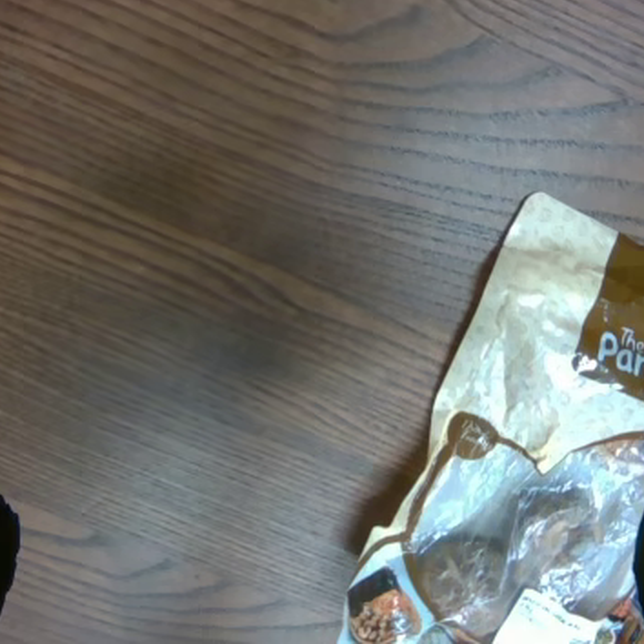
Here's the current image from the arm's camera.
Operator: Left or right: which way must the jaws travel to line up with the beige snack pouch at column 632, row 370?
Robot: right
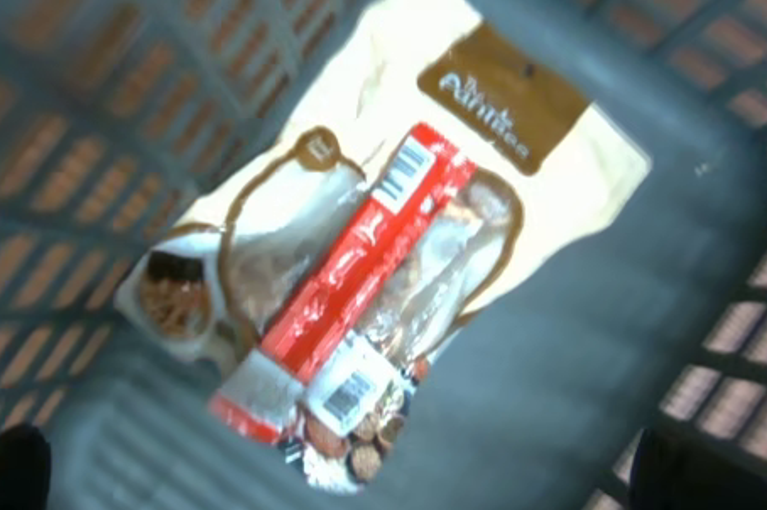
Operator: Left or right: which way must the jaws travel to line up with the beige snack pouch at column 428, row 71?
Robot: right
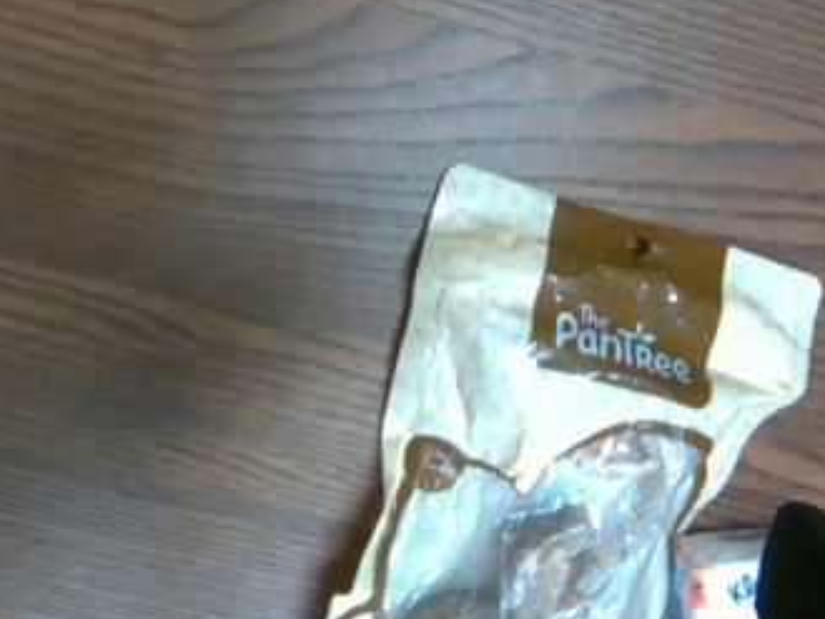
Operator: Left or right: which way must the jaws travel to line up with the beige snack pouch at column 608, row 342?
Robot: right
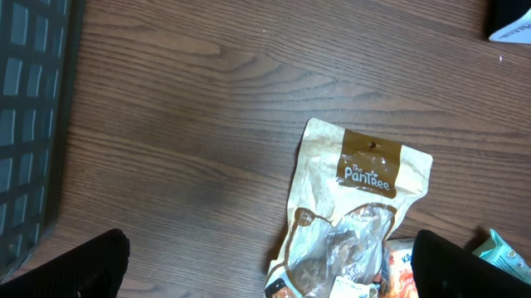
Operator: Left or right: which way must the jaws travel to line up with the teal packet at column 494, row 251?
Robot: right
